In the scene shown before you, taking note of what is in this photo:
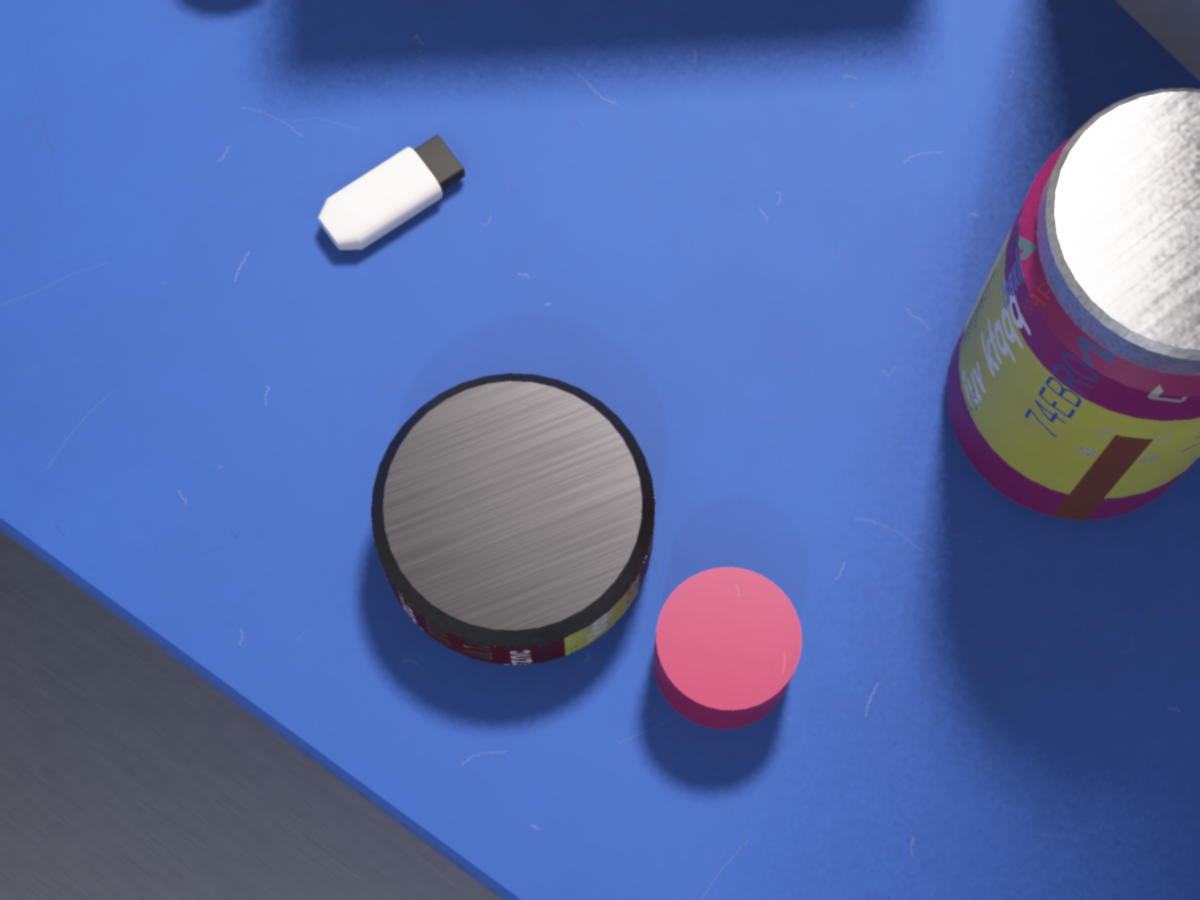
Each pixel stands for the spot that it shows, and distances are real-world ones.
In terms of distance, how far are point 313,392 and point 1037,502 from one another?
23.0 centimetres

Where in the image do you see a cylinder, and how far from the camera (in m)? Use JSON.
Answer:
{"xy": [726, 647], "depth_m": 0.597}

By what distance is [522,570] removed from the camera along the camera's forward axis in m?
0.60

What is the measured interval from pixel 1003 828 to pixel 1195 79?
26.2 centimetres

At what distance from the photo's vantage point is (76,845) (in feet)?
4.78

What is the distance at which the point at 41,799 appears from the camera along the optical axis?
1.47 m

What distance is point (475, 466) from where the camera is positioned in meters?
0.61

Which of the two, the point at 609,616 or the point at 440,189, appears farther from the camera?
the point at 440,189

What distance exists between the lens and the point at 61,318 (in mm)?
662

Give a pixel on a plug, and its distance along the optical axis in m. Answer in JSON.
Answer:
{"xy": [390, 194], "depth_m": 0.663}

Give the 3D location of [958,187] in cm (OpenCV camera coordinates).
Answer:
(11.9, -8.7, 67.6)

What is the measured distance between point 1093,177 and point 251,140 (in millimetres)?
292

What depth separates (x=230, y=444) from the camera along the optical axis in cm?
64.9

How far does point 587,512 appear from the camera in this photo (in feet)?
1.99

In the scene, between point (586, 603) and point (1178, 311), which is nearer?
point (1178, 311)

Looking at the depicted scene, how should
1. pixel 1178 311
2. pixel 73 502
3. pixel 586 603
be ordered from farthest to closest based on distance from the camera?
pixel 73 502 → pixel 586 603 → pixel 1178 311

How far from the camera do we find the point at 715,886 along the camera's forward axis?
60.8 centimetres

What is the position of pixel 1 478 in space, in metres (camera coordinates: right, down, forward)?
(-0.189, 0.009, 0.646)

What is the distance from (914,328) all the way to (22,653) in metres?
1.01
